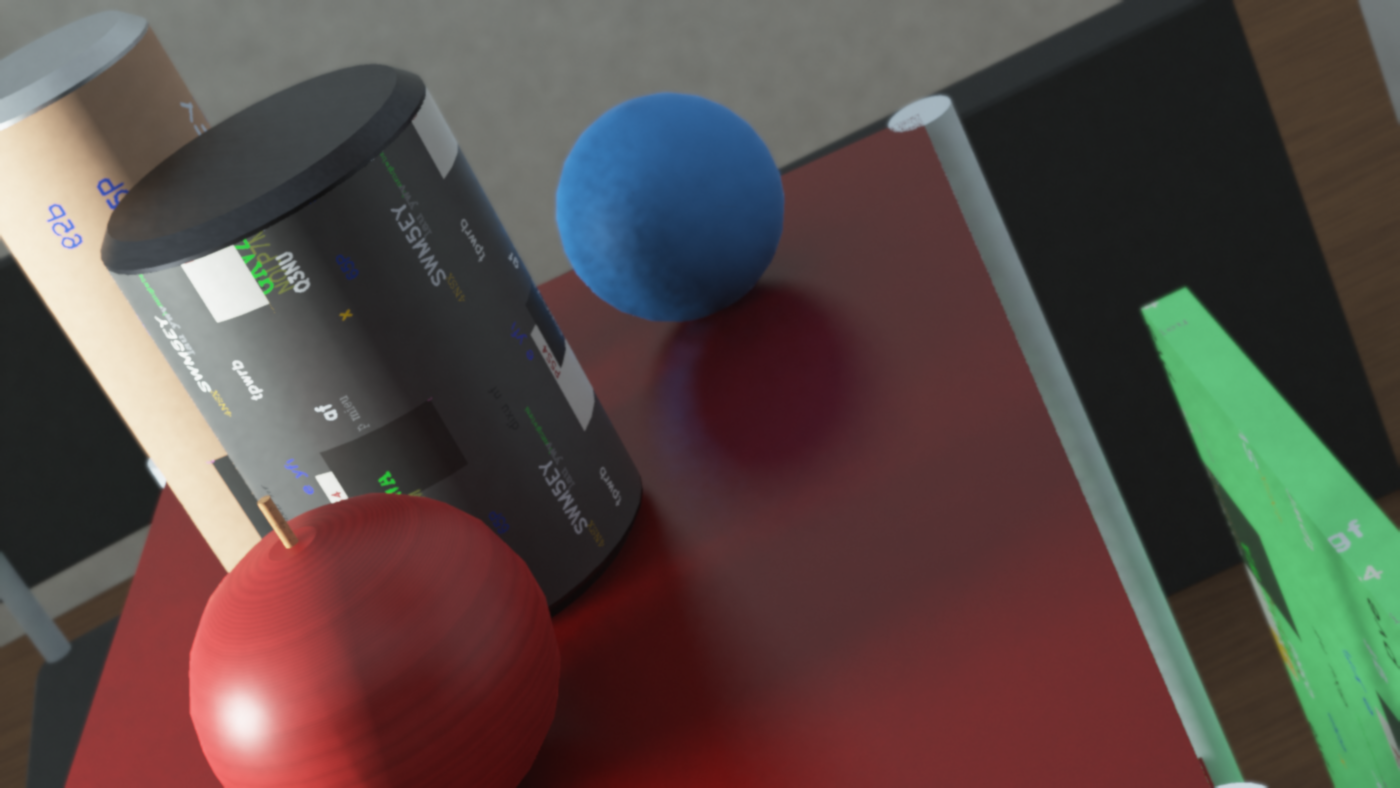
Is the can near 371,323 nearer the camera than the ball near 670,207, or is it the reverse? The can
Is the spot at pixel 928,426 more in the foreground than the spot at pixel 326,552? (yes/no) No
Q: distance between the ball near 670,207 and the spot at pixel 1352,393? 183.6 cm
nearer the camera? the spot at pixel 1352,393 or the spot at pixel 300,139 The spot at pixel 300,139
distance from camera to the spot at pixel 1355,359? 220.5 cm
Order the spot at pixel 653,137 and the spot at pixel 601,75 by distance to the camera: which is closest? The spot at pixel 653,137
